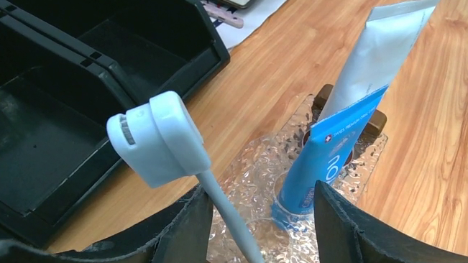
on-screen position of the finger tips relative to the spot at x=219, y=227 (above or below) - Above.
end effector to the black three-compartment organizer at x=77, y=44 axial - 14 centimetres.
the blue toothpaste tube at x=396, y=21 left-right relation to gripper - Right.
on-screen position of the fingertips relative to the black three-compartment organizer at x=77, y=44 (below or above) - Below.
